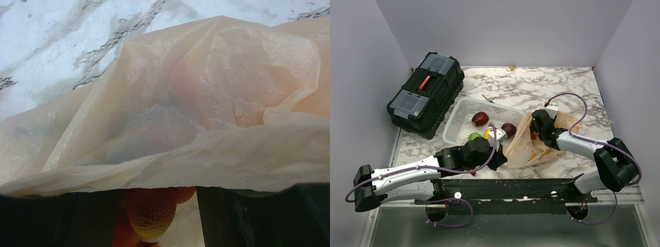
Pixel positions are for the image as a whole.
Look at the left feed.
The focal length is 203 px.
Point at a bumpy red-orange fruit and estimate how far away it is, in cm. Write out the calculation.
Pixel: (150, 211)
Endpoints: (127, 215), (175, 214)
Apparent span = √((175 - 127)² + (215 - 214)²) = 48 px
Actual span ≈ 2.9 cm
Distance from the camera = focal length · actual span / apparent span = 203 · 2.9 / 48 = 12.3 cm
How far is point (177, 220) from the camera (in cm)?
19.1
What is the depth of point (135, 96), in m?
0.183
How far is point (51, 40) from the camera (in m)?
0.230
